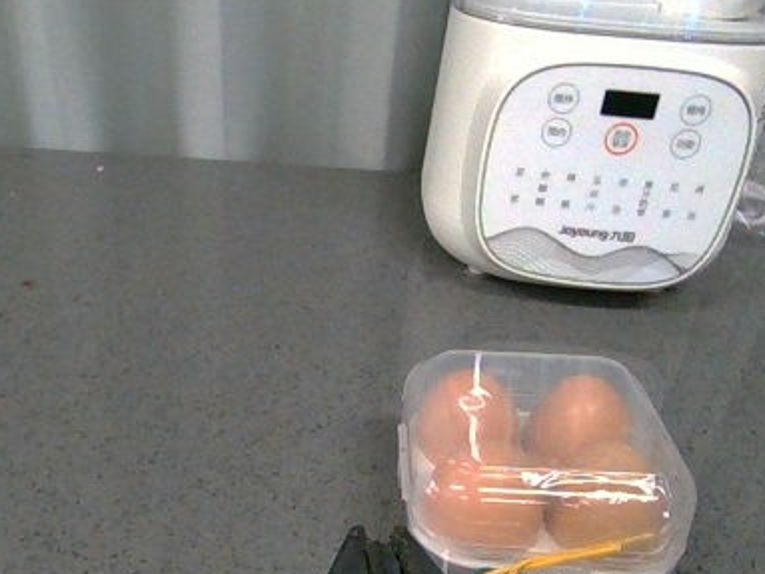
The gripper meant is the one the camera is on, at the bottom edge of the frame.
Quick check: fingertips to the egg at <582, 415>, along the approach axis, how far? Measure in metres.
0.191 metres

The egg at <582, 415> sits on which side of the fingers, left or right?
right

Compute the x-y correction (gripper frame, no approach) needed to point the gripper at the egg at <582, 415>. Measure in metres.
right: 0.105 metres, down: 0.098 metres

